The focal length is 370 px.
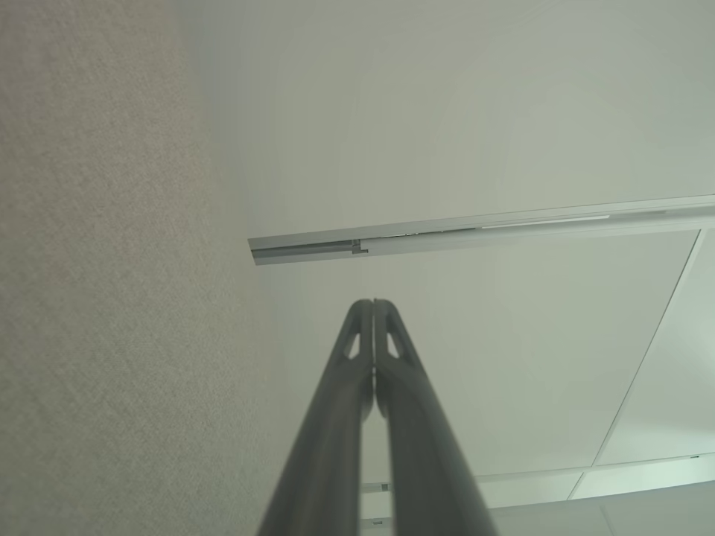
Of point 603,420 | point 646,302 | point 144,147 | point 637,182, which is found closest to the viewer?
point 144,147

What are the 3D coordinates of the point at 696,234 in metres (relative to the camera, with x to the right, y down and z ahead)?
(0.524, -0.053, 0.518)

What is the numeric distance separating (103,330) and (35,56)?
124mm

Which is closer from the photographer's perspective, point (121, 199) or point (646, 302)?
point (121, 199)

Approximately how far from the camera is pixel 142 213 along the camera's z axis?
8.72 inches

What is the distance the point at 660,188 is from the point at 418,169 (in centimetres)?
34.7

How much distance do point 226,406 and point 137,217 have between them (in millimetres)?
170

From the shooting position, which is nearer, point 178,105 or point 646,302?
point 178,105

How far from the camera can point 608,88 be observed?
42.6 cm

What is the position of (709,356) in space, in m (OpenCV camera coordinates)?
(0.685, 0.171, 0.637)

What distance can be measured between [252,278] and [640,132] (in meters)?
0.522

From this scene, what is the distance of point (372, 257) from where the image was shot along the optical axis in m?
0.565

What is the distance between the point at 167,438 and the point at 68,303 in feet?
0.346

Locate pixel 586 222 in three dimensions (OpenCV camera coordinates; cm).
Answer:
(33.5, -6.8, 51.1)

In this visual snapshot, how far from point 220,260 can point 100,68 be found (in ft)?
0.536

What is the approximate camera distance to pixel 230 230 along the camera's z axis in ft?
1.195

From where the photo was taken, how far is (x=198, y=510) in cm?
24.3

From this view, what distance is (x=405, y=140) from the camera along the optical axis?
0.465 m

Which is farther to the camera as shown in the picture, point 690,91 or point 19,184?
point 690,91

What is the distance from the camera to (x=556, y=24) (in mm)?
400

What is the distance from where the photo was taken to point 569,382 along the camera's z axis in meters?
0.683

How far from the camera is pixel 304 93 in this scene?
0.460m

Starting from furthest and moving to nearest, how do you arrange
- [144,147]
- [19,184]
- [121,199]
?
[144,147]
[121,199]
[19,184]
